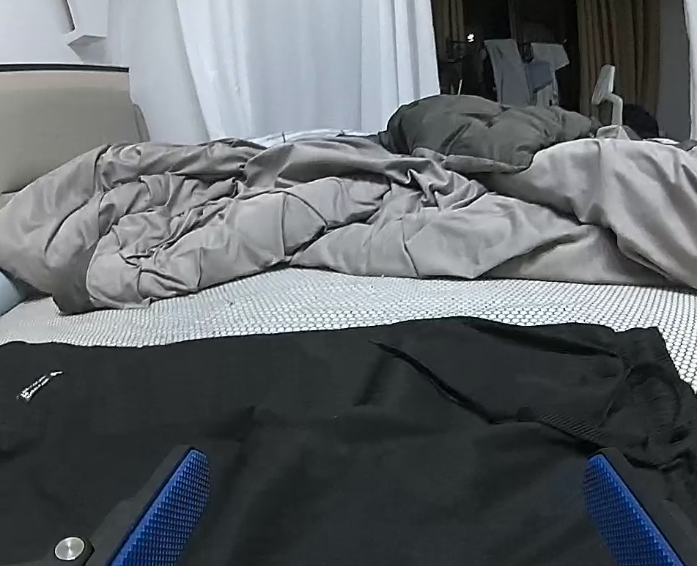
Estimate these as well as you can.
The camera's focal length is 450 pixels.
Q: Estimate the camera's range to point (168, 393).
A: 38 cm.
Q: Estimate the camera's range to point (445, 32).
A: 350 cm.
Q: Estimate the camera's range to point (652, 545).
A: 6 cm.
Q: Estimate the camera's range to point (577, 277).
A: 59 cm.
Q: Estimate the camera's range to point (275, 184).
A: 94 cm.
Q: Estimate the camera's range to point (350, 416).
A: 27 cm.
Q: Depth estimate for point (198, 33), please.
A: 192 cm.
